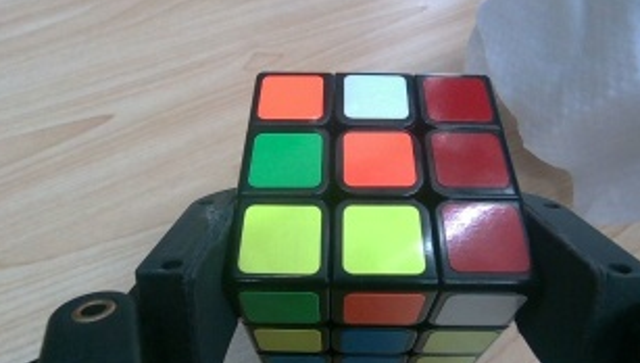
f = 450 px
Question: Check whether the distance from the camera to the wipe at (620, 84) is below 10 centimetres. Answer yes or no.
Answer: no

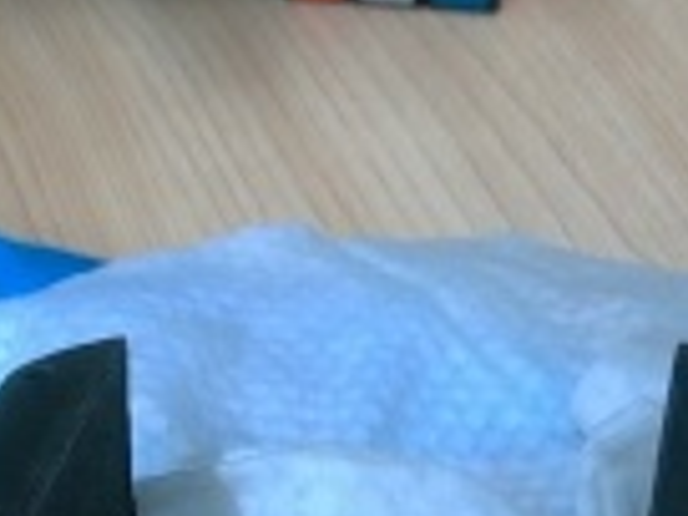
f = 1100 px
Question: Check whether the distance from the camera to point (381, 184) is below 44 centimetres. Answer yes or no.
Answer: yes

